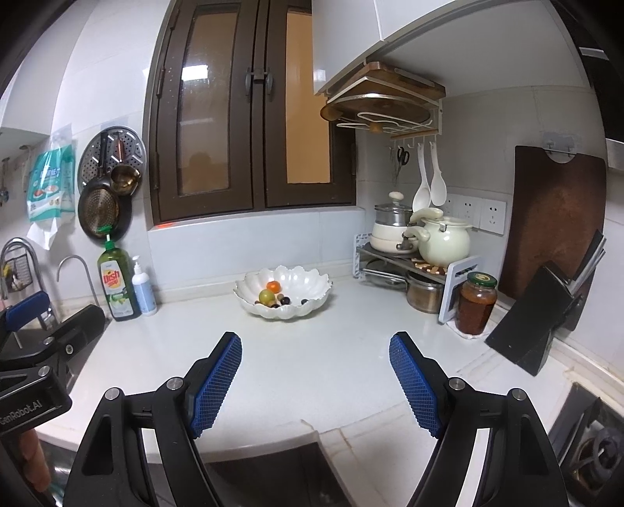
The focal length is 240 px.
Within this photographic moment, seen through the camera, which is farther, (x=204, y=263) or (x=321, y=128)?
(x=321, y=128)

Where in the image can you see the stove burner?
(597, 449)

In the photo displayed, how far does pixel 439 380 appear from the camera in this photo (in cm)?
7.5

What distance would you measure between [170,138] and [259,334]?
701mm

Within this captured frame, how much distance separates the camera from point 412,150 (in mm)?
656

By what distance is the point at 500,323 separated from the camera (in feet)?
1.387

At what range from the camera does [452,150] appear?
1.966 ft

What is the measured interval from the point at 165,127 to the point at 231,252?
1.684 feet

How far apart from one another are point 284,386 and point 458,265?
1.562ft

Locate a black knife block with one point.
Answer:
[534,324]

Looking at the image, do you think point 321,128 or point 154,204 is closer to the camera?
point 154,204

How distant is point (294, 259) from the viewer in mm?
850

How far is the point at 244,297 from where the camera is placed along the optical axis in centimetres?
68.7

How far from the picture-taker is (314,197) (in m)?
0.873

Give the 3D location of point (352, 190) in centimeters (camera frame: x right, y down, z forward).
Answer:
(14.7, -30.8, 91.5)

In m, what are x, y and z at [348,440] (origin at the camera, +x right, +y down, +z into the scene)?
(0.049, 0.257, 0.292)

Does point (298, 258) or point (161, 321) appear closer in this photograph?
point (161, 321)

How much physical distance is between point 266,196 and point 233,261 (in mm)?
256

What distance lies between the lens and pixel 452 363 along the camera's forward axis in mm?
427
